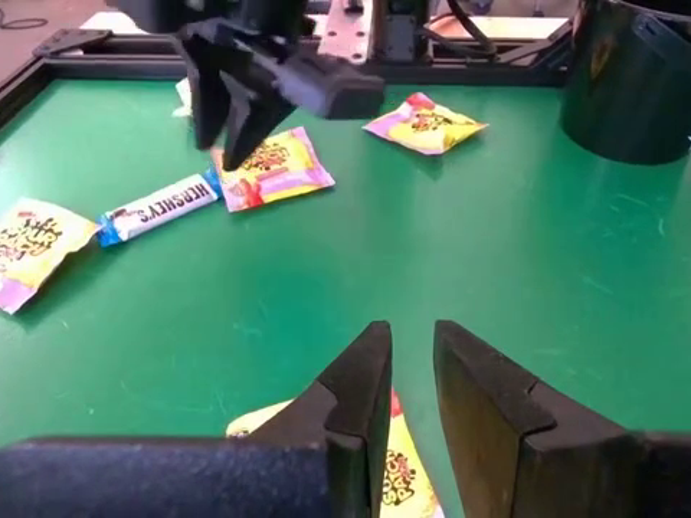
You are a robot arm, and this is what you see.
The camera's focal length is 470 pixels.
Rotate the picture 90 degrees anticlockwise: which edge, bottom or top, is the yellow candy packet located at (7, 259) now closer to?
bottom
Would the yellow candy packet located at (7, 259) be cut away before the middle if you cropped the photo bit by bit from its right side?
no
